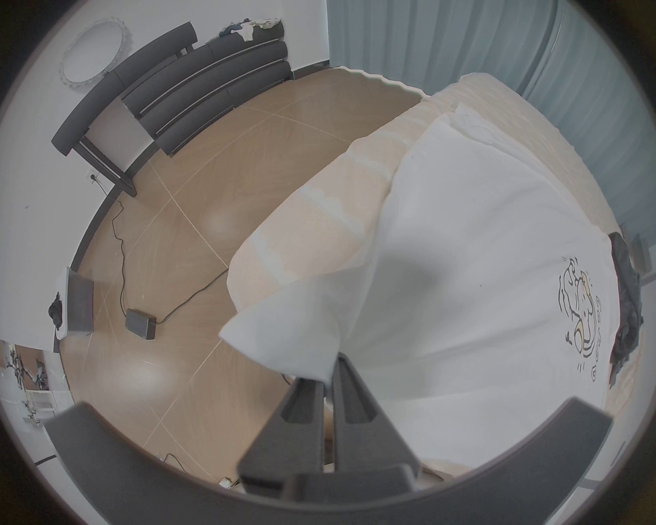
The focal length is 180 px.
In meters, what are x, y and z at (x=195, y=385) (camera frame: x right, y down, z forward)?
(-0.496, 0.465, 0.480)

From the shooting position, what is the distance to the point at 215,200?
70.8 centimetres

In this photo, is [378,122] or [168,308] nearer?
[168,308]

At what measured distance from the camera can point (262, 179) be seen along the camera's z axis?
0.724 meters

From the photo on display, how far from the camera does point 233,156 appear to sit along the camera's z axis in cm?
79.2

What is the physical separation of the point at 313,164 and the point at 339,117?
0.443 m

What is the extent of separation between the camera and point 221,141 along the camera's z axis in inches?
33.33

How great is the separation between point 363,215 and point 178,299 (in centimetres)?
79.3

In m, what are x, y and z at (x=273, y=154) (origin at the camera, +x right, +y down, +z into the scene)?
(-0.267, -0.530, 0.771)

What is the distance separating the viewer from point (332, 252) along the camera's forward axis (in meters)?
0.145

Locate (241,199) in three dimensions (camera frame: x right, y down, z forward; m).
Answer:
(-0.374, -0.272, 0.698)

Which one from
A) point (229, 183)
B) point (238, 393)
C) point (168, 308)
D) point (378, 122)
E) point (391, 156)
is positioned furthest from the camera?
point (378, 122)

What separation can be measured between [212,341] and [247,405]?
254 mm

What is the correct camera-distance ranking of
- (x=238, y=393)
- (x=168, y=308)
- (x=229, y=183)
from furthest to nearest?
(x=229, y=183)
(x=168, y=308)
(x=238, y=393)

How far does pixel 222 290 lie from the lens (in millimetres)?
585

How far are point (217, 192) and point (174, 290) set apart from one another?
1.568 feet

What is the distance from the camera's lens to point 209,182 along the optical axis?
74.6 centimetres

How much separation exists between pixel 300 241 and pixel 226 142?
3.694ft

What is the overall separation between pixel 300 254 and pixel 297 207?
0.182ft

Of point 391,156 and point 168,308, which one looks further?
point 168,308

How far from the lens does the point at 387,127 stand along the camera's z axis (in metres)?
0.221

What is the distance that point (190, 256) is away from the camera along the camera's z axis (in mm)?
632
